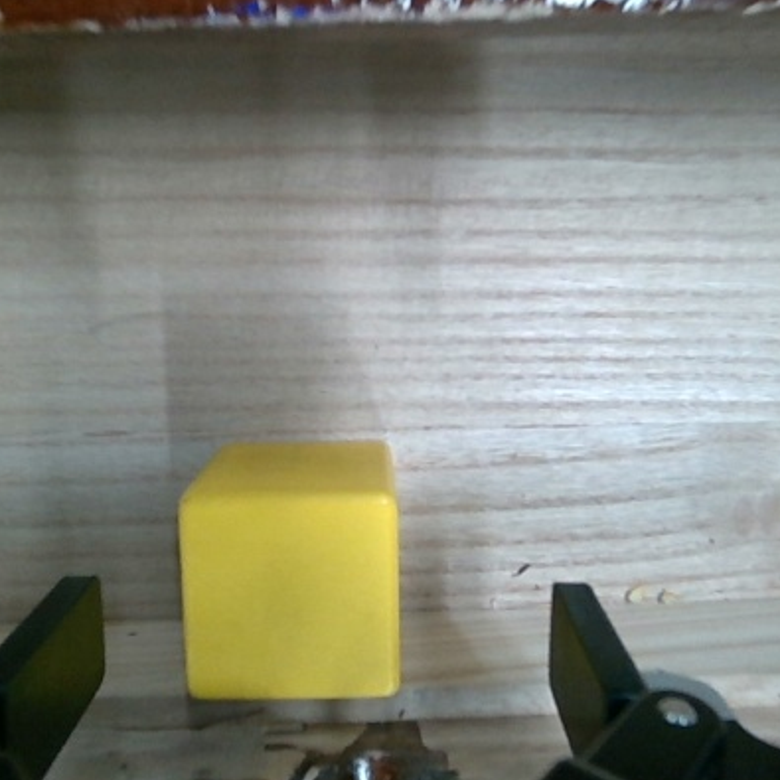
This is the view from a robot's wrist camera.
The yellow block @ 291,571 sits 175mm from the camera.
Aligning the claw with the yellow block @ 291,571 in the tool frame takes 10mm left and 2mm up.
